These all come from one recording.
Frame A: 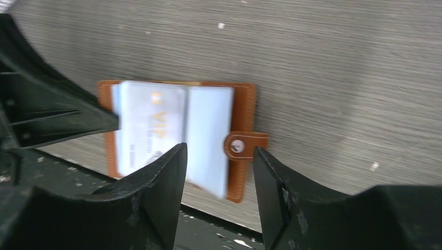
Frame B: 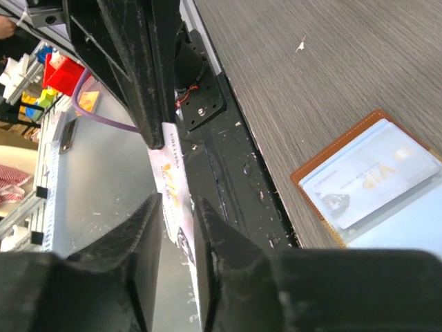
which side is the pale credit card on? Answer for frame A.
left
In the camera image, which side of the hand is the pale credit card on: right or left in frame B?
right
